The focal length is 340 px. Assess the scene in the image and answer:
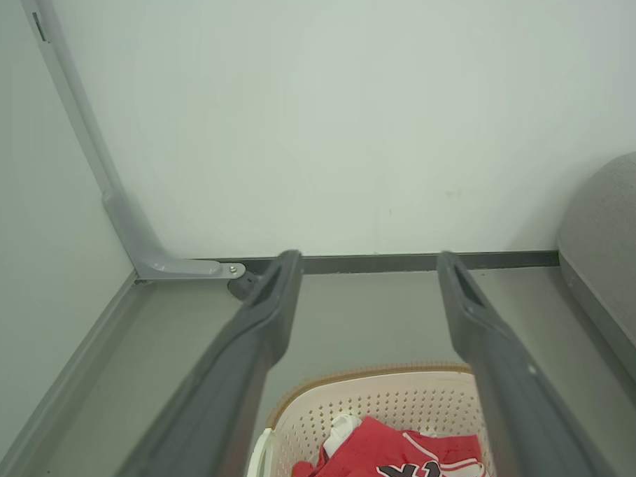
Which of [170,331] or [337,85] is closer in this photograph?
[337,85]

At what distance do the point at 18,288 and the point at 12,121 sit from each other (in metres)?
0.206

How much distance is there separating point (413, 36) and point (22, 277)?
2.035 feet

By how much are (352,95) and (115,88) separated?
36.3 centimetres

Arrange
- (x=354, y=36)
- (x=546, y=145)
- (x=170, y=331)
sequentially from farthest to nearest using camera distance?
(x=170, y=331)
(x=546, y=145)
(x=354, y=36)

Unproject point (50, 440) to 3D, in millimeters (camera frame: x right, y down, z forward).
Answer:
(-362, 274, 484)

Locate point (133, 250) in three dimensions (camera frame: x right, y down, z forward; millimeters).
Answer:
(-332, 22, 666)

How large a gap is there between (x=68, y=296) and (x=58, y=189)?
154 millimetres

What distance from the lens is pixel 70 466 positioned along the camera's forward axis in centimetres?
48.0

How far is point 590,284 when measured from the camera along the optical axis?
0.531 metres

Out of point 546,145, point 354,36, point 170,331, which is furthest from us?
point 170,331

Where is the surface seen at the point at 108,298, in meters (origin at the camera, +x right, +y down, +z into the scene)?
(-0.355, 0.103, 0.625)

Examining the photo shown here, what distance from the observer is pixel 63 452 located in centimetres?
49.6

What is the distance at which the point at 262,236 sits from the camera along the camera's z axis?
0.710m

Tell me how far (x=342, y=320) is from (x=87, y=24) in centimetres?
60.9

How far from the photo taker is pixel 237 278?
2.268 ft

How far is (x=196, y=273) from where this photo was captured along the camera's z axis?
2.254 ft

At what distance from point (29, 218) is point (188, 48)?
1.029ft

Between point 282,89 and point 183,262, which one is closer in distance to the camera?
point 282,89

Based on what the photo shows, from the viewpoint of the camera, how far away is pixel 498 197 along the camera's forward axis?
0.637 m

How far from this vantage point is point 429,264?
2.407 feet

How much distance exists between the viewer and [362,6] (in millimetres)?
475
